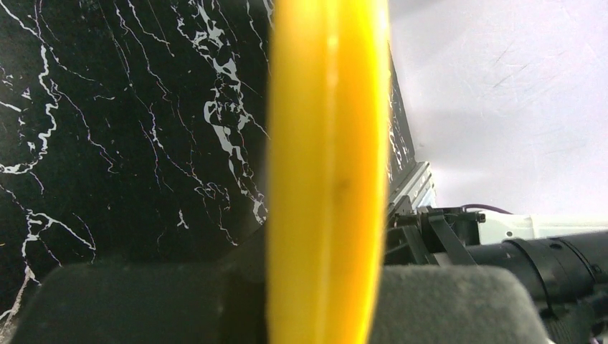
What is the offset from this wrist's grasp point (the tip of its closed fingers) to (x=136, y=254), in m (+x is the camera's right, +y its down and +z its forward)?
(-0.109, 0.037, 0.062)

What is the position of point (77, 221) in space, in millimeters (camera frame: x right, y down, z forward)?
(-135, 28, 186)

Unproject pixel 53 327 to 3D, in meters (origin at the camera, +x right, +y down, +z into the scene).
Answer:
(-0.024, 0.015, 0.030)

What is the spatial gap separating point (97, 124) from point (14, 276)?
0.319ft

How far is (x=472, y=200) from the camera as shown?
0.754 metres

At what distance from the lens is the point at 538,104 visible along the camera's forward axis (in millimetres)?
610

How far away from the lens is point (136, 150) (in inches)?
8.65

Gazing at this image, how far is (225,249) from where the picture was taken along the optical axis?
271 millimetres

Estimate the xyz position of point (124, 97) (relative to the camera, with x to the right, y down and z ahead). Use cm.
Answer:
(-12.3, -5.5, 21.7)

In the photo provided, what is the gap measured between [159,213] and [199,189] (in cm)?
3.9

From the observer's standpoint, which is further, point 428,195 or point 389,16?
point 428,195

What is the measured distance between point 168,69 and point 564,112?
2.331 feet

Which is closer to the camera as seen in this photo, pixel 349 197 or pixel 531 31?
pixel 349 197

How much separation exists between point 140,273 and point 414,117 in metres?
0.793

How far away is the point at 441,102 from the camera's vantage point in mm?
708

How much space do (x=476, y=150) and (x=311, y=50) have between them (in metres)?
0.776

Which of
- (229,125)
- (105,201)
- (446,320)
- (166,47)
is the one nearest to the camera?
(446,320)

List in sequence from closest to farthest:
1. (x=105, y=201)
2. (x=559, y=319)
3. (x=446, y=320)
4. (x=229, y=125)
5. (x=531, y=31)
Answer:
1. (x=446, y=320)
2. (x=559, y=319)
3. (x=105, y=201)
4. (x=229, y=125)
5. (x=531, y=31)

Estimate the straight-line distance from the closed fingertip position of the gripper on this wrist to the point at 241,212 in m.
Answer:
0.150

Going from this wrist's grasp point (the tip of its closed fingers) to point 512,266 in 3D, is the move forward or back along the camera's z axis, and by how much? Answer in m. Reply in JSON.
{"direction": "forward", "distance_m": 0.023}

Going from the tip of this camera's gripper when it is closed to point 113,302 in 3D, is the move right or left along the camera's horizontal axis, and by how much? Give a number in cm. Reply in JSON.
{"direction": "left", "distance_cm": 1.7}

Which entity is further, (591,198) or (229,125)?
(591,198)

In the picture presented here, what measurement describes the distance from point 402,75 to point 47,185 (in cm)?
72.0

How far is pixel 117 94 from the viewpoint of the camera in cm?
21.4

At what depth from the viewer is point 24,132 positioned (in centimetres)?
17.1

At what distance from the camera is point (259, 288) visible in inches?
1.74

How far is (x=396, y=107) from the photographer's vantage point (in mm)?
671
